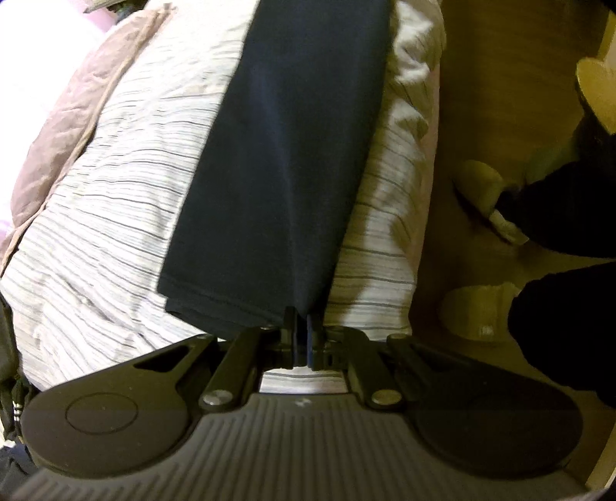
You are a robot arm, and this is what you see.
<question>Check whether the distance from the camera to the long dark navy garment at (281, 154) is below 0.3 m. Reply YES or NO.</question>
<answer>YES.</answer>
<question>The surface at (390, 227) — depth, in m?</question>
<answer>0.18 m.</answer>
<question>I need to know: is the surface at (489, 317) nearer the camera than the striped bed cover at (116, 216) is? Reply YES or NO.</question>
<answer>NO.</answer>
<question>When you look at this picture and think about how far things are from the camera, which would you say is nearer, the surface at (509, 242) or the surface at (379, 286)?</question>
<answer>The surface at (379, 286).</answer>
